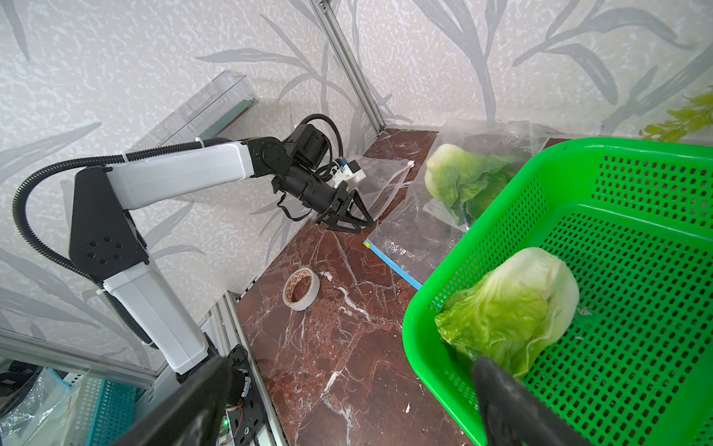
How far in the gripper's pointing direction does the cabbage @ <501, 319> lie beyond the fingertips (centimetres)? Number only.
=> 13
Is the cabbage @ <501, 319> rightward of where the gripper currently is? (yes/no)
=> Yes
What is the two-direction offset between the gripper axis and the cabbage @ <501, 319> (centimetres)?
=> right: 16, down: 11
